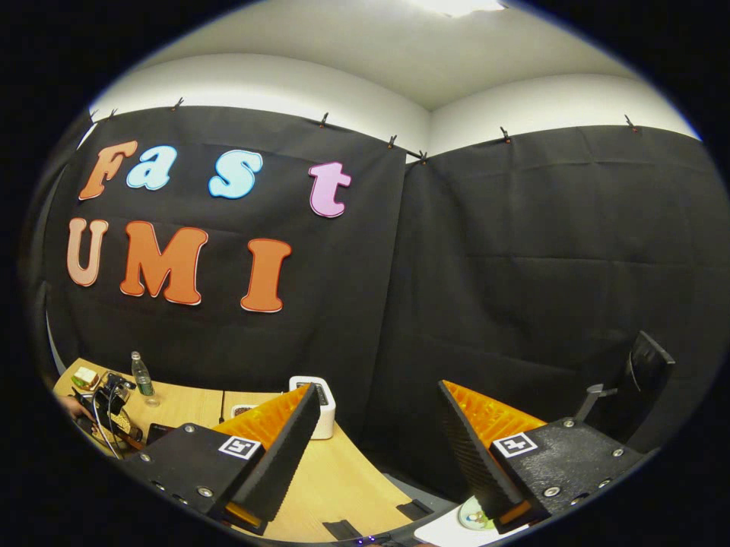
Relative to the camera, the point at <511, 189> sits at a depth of 64.4 centimetres.
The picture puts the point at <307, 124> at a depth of 76.7 centimetres.
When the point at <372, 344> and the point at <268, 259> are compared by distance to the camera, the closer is the point at <268, 259>.
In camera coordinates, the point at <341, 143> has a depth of 83.1 centimetres.
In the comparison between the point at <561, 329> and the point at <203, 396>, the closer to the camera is the point at <561, 329>.
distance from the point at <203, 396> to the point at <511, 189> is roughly 137.7 centimetres
